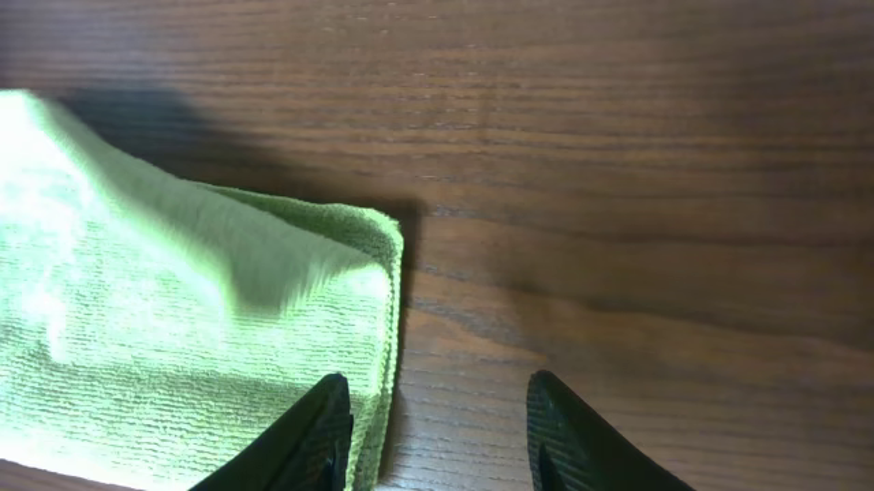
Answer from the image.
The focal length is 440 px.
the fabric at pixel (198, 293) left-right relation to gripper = Left.
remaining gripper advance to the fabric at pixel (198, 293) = 8.3 centimetres.
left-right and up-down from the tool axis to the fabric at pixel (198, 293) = Left by 9.6 centimetres, down by 2.3 centimetres.
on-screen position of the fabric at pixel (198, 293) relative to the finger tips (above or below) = Above.
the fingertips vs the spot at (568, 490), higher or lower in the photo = Higher.
